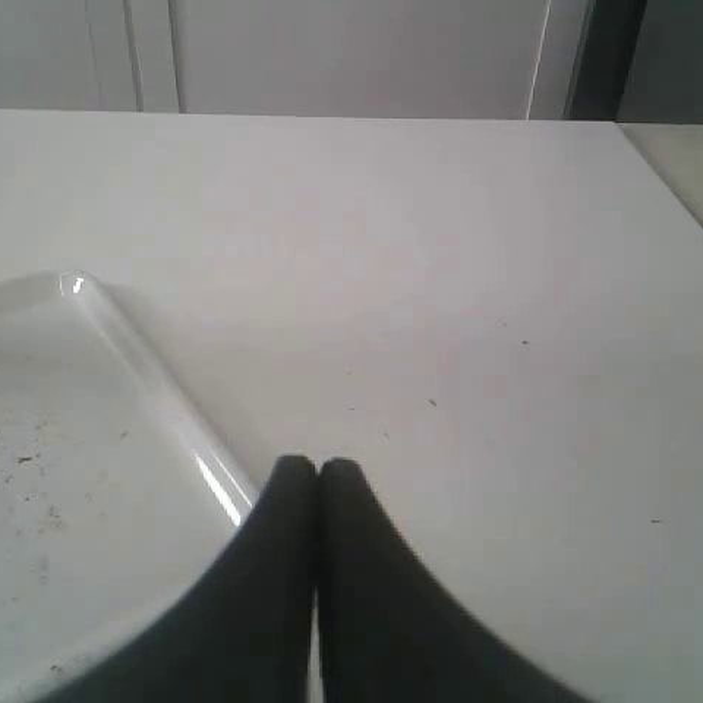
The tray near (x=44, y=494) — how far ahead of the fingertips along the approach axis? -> around 6.7 inches
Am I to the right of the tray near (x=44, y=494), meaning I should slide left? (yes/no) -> yes
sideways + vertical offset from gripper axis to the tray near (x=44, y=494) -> left 4.6 inches, down 4.3 inches
